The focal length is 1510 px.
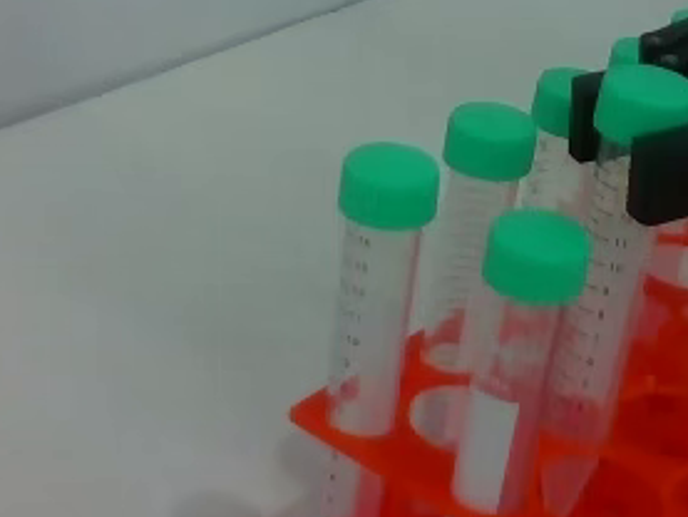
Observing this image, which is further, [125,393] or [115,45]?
[115,45]

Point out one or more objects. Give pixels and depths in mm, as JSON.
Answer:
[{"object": "test tube", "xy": [602, 304], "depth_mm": 337}]

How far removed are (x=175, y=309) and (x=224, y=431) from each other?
2.35 inches

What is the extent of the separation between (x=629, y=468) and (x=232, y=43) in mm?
356

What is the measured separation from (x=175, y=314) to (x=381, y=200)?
0.17 m

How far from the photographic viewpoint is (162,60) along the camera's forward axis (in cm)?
61.8

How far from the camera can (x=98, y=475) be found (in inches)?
15.60

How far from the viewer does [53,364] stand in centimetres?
43.5

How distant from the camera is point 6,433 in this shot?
16.01 inches

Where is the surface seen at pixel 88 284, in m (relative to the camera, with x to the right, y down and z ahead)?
(-0.077, 0.008, 0.472)

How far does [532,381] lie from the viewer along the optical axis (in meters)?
0.30

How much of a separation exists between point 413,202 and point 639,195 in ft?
0.16

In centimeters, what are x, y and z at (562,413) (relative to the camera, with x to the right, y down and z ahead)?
(5.0, 3.6, 34.9)

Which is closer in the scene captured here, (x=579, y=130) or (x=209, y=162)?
(x=579, y=130)

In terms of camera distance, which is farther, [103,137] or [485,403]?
[103,137]

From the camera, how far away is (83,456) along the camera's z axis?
402 mm

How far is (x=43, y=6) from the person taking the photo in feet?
1.82

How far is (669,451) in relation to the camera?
35.8cm
